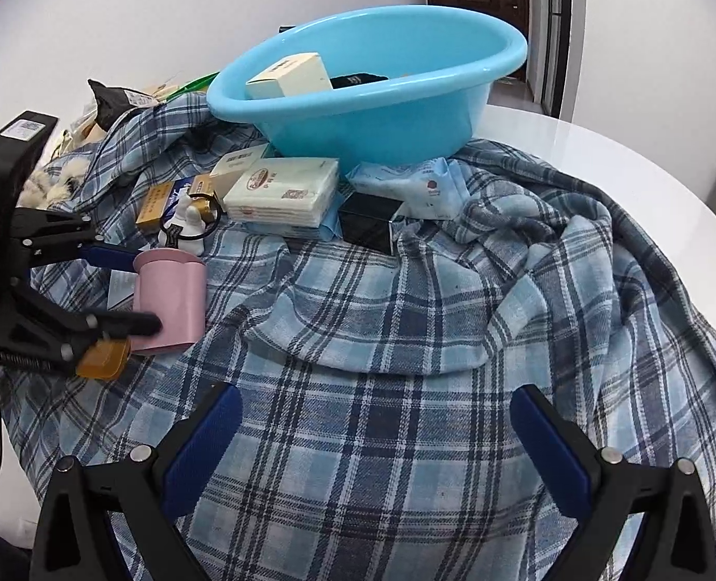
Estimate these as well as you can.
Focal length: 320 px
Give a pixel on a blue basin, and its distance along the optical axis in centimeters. column 375, row 102, 16.0cm
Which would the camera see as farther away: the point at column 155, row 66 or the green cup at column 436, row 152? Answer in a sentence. There isn't a green cup in this view.
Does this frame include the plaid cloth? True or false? true
